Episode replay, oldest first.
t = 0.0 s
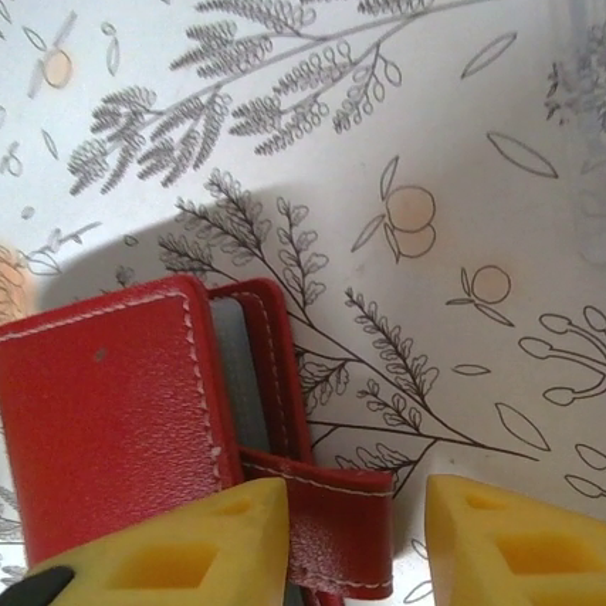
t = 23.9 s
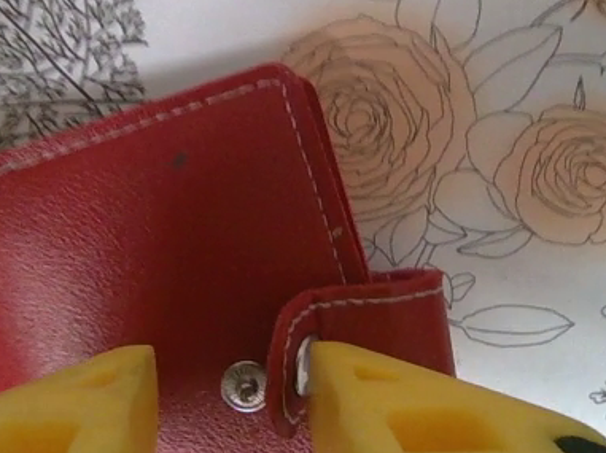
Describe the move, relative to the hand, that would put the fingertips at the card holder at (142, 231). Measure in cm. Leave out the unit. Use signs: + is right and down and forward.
-1.4, -1.6, 1.4

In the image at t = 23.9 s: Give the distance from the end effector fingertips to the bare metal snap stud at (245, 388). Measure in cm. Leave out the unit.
0.8

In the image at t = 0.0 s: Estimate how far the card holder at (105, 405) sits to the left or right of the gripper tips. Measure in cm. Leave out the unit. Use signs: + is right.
-5.0

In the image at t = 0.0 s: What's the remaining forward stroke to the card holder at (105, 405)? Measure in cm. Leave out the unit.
2.1

